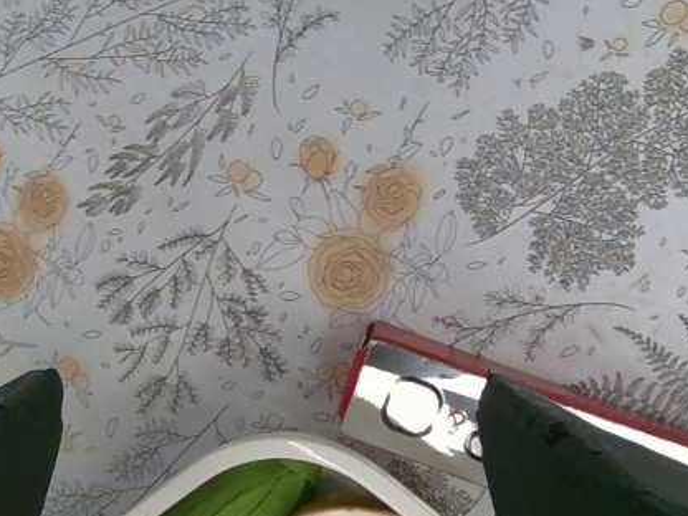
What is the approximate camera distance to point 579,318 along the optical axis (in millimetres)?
341

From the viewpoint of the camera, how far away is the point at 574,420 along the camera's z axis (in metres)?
0.115

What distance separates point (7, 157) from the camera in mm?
354

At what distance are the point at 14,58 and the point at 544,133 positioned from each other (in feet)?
0.854

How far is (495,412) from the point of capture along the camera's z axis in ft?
0.454

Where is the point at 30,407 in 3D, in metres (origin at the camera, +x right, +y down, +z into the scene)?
(-0.057, 0.027, 0.124)

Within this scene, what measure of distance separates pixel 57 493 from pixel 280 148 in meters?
0.224

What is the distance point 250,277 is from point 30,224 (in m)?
0.120

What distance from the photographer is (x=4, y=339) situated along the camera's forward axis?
1.195ft

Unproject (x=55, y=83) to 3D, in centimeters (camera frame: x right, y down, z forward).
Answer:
(-14.5, -8.7, 34.8)

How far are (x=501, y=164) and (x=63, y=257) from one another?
222 millimetres

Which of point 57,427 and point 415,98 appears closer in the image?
point 57,427

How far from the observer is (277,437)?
275mm

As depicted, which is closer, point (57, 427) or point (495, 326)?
point (57, 427)

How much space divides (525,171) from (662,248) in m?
0.070

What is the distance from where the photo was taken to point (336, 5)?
0.334m

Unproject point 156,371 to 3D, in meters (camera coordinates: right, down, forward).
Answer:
(-0.098, 0.059, 0.359)

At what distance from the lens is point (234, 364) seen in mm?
356

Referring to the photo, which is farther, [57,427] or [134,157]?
[134,157]

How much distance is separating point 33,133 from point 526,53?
0.241m

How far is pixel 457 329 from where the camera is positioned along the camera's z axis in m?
0.345
